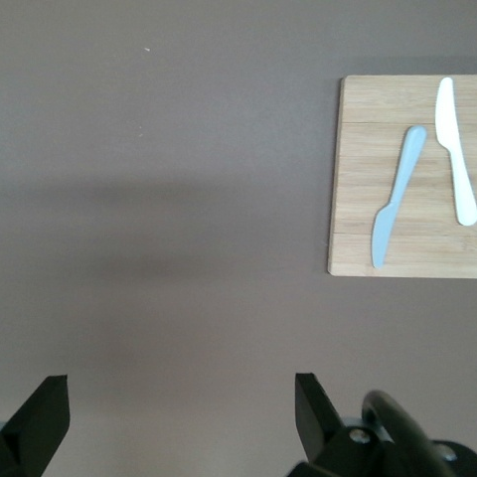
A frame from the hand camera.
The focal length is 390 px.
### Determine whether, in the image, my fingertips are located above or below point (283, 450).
above

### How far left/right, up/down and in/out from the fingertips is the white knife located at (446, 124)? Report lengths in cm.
29.1 centimetres to the right, 16.0 centimetres up, 29.4 centimetres forward

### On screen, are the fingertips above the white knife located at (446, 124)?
no

